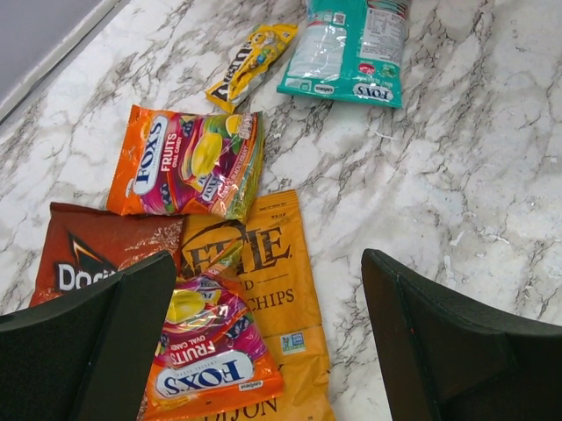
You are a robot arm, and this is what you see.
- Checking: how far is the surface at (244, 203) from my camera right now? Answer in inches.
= 14.0
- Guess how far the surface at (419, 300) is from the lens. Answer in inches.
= 3.5
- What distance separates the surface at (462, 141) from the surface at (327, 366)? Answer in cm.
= 27.1
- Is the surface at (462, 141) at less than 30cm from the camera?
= Nope.
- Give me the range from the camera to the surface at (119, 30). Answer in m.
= 0.470
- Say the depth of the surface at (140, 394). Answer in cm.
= 11.3
